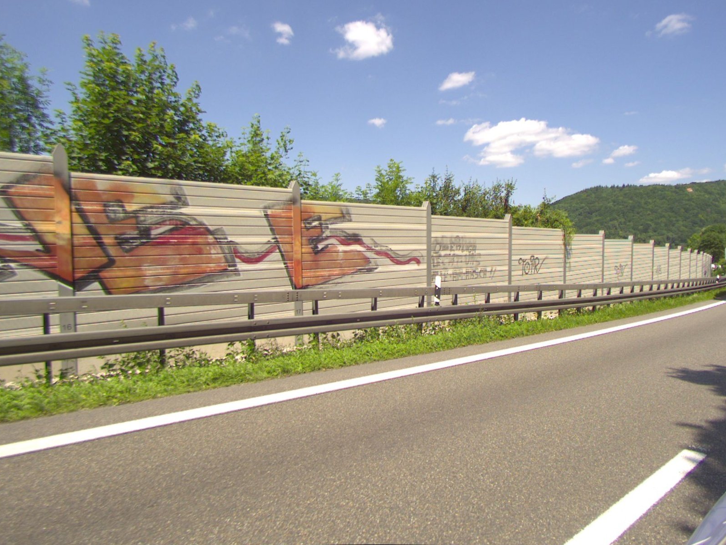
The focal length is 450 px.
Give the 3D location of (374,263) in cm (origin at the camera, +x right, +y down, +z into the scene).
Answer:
(29, -21, 1075)

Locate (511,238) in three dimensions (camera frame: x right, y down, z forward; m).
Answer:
(4.81, -1.05, 14.38)

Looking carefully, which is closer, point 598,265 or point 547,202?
point 547,202

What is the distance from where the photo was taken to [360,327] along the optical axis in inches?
333

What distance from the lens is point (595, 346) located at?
9.00 meters

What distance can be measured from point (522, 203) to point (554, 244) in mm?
3631

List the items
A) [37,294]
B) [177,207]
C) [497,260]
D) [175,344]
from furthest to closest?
1. [497,260]
2. [177,207]
3. [37,294]
4. [175,344]

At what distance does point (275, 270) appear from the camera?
9160mm

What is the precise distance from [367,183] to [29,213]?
480 inches

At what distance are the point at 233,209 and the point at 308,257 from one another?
1.87 m

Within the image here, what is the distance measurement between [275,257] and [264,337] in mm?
2288

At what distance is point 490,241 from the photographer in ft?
45.2

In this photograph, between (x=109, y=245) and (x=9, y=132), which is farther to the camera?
(x=9, y=132)

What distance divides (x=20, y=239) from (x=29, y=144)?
4.07 metres

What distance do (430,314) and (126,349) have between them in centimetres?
579

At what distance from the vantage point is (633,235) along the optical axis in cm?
2244

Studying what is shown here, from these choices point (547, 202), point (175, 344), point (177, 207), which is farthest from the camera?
point (547, 202)

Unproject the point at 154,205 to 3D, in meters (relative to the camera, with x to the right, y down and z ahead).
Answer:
(-3.48, -1.08, 7.68)

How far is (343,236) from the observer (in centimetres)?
1015

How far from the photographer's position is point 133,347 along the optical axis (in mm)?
6077

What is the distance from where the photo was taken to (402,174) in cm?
1308

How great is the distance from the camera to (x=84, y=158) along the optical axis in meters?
10.5
